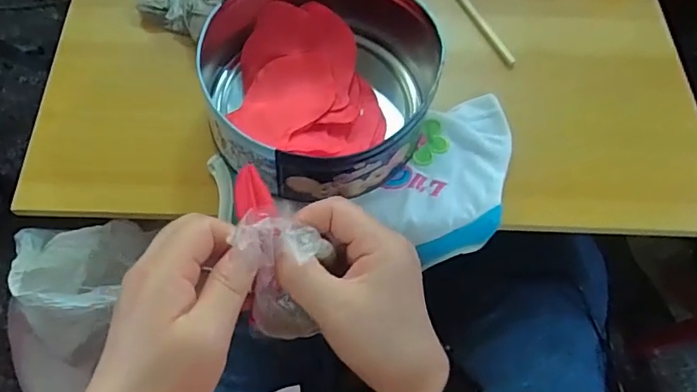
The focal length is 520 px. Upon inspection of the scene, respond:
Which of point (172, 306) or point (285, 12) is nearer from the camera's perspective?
point (172, 306)

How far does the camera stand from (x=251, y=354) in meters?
0.430

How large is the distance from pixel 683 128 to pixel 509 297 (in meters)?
0.216

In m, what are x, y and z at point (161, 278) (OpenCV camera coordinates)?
(-0.096, 0.042, 0.253)

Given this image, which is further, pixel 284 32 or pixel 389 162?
pixel 284 32

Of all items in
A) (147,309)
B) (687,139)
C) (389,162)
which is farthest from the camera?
(687,139)

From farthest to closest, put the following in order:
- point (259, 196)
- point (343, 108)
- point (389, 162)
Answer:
point (343, 108) → point (389, 162) → point (259, 196)

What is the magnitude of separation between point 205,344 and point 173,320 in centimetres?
2.0

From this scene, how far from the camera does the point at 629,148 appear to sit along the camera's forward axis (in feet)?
1.862

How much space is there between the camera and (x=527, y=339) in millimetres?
473

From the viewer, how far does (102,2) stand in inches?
19.52

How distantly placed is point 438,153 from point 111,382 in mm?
313

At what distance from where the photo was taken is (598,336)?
19.02 inches

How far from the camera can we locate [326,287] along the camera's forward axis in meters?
0.284

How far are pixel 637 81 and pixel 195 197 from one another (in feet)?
1.477

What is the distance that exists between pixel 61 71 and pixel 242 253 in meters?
0.312

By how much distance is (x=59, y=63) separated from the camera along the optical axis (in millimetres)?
458

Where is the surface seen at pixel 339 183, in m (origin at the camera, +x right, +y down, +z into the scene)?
(-0.008, -0.010, 0.396)

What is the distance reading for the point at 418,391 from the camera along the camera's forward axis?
11.54 inches

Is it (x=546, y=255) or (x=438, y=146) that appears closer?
(x=438, y=146)

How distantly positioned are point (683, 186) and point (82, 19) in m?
0.590

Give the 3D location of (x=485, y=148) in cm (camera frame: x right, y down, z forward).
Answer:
(11.3, -4.1, 45.5)

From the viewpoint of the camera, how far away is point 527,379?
45.6cm
